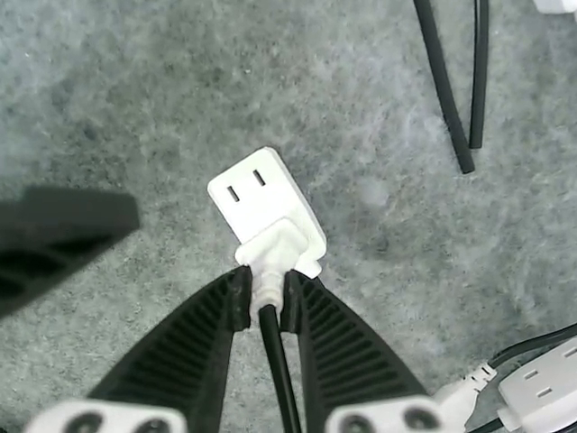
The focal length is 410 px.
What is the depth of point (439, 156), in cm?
17.7
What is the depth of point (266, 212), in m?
0.164
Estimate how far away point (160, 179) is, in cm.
17.5
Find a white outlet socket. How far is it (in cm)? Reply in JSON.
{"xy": [254, 199], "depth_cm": 16.3}
